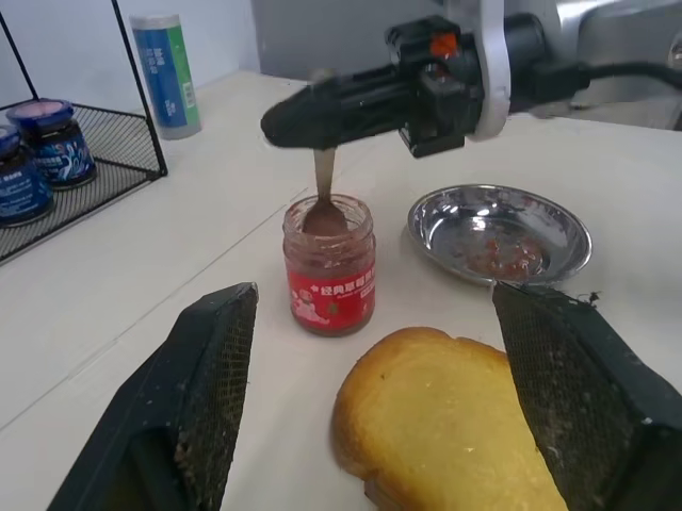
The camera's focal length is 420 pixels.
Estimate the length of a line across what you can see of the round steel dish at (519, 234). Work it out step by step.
Actual size ≈ 13.7 cm
Endpoints: (410, 234), (588, 234)
Apparent size = 588 - 410 = 178 px
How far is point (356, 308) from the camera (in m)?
0.266
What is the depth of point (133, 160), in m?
0.512
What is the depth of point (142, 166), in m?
0.496
